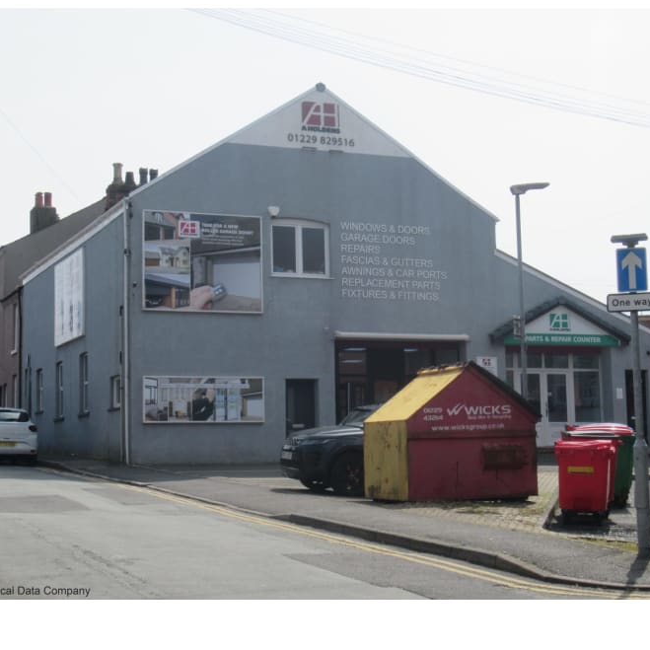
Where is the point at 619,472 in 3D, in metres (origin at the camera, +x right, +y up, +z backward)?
(4.70, -2.36, -18.09)

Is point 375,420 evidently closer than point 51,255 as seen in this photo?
Yes

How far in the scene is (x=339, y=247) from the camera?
31557mm

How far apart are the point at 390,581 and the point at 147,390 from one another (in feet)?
63.7

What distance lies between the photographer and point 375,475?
59.3 ft

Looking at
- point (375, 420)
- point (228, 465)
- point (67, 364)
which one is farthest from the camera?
point (67, 364)

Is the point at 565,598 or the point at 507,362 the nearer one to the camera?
the point at 565,598

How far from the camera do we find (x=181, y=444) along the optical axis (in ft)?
95.5

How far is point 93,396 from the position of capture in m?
32.5

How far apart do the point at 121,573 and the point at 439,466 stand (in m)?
8.27

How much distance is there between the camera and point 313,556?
38.5 ft

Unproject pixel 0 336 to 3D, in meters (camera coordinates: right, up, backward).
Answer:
(-13.64, -0.49, -48.12)

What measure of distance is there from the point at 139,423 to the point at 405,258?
902 cm

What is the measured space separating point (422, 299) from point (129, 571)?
23.1 meters

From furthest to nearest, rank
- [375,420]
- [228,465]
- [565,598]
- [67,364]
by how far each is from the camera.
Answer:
[67,364]
[228,465]
[375,420]
[565,598]

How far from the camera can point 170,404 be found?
95.7 ft

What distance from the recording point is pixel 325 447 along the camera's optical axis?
1925 cm

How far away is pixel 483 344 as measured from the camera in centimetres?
3328

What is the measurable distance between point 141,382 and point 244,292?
3637mm

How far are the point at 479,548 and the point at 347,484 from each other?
7326 millimetres

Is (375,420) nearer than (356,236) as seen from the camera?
Yes

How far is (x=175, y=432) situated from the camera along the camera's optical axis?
29085mm

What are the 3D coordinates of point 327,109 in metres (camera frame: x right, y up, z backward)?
(0.08, 6.00, -31.66)
